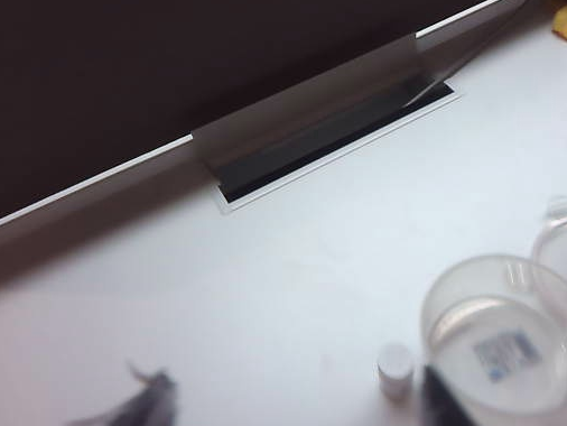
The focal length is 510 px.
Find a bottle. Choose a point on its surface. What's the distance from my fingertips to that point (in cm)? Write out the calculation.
Where the fingertips would meet: at (296, 389), depth ≈ 9.5 cm
Bottle: at (396, 369), depth ≈ 44.9 cm
Ahead = object depth - fingertip depth = 44.9 - 9.5 = 35.4 cm
Right of the fingertips ≈ 5.4 cm
Down from the fingertips ≈ 12.4 cm
Total distance = √(ahead² + right² + down²) = √(35.4² + 5.4² + 12.4²) = 37.9 cm
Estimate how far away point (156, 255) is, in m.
0.624
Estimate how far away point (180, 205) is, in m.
0.671
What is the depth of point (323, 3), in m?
0.667
